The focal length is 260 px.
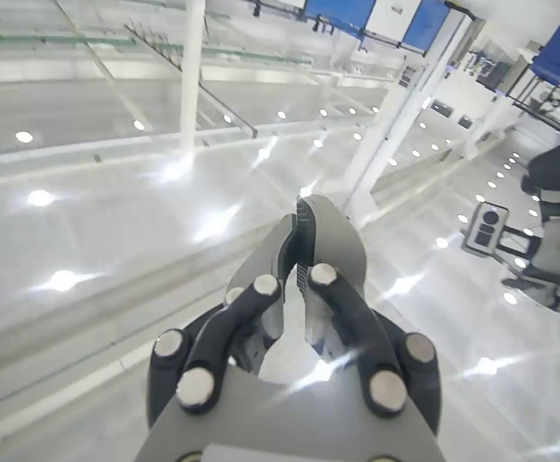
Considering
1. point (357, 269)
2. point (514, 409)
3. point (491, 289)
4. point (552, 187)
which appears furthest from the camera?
point (491, 289)

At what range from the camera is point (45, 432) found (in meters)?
2.801

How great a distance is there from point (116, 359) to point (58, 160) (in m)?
3.049

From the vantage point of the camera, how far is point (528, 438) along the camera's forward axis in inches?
121.22

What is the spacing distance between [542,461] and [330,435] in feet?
16.843

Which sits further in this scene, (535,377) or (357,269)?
(535,377)

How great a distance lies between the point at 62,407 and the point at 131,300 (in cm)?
141.1

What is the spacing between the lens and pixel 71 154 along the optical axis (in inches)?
155.78

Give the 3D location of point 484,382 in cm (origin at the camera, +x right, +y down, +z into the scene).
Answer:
(288.6, 213.9, 356.7)

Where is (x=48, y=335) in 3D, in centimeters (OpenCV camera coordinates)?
(-295.9, 135.3, 333.7)

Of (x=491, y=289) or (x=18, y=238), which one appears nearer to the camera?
(x=18, y=238)

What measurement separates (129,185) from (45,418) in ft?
10.525

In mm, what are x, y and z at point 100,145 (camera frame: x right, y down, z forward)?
(-2866, -1372, 4120)

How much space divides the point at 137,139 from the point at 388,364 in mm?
5180

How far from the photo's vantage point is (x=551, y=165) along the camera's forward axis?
0.732 feet

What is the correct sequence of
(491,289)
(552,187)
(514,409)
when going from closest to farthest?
(552,187) → (514,409) → (491,289)

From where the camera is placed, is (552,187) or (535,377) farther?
(535,377)

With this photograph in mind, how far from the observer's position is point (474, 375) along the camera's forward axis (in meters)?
3.630

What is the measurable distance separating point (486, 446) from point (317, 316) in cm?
470.3

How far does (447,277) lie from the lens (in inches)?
184.43

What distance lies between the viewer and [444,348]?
388.1 centimetres

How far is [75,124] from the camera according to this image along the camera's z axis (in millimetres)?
4046

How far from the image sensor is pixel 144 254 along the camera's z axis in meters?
4.114
